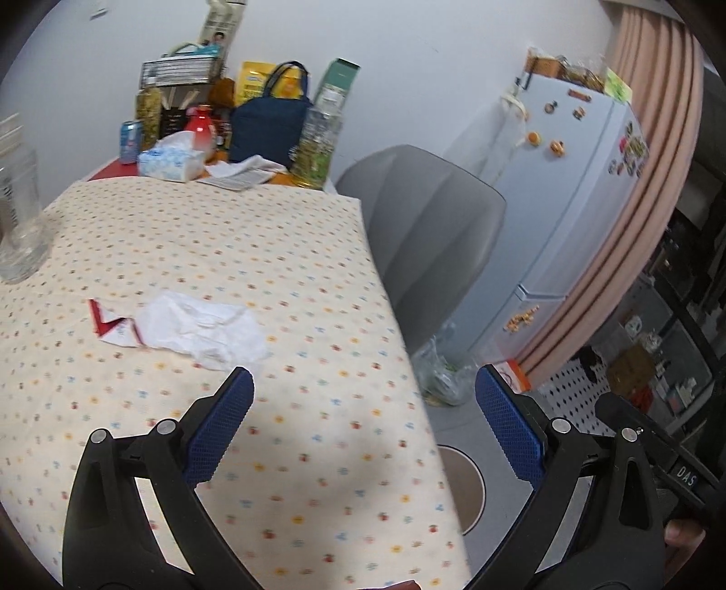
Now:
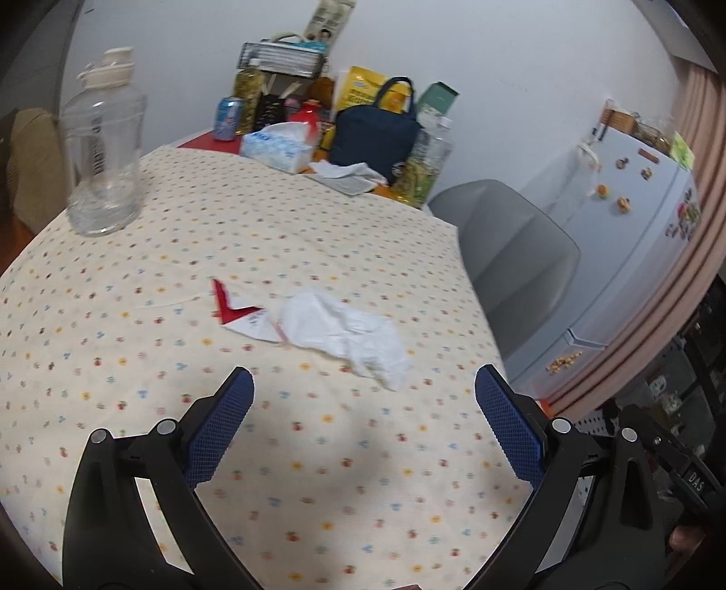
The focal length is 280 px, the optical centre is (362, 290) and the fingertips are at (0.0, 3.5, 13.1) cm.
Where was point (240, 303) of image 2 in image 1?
[112, 316]
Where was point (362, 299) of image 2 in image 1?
[226, 292]
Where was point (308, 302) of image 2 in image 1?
[165, 305]
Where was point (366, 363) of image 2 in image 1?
[210, 356]
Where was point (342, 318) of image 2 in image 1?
[193, 315]
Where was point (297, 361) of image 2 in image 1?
[154, 362]
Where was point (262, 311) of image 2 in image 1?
[127, 321]
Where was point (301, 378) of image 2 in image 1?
[157, 377]
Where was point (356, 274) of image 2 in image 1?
[226, 268]
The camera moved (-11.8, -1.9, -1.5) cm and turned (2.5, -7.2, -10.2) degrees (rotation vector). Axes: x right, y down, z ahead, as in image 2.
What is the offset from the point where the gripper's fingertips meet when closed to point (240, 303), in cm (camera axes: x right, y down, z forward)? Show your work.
Same point in image 1: (112, 316)
Lens distortion: too large to triangulate
Estimated depth: about 25.3 cm
Right of the camera: about -11.9 cm
Down from the camera: about 1.2 cm
Offset = (right, down, depth) - fingertips = (-11.9, 1.2, 25.3) - (0.0, 3.5, 13.1) = (-11.9, -2.3, 12.2) cm
Is that point where the fingertips would close? no
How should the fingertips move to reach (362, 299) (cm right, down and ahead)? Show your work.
Same point in image 1: (226, 292)
Lens distortion: too large to triangulate
Estimated depth: about 32.7 cm
Right of the camera = (x - centre x) * depth / focal length = (362 - 362) * 32.7 / 280 = 0.0 cm
Down from the camera = (y - centre y) * depth / focal length = (299 - 290) * 32.7 / 280 = 1.1 cm
Offset = (right, down, depth) - fingertips = (0.0, 1.1, 32.7) - (0.0, 3.5, 13.1) = (0.0, -2.4, 19.6) cm
Is that point where the fingertips would close? no
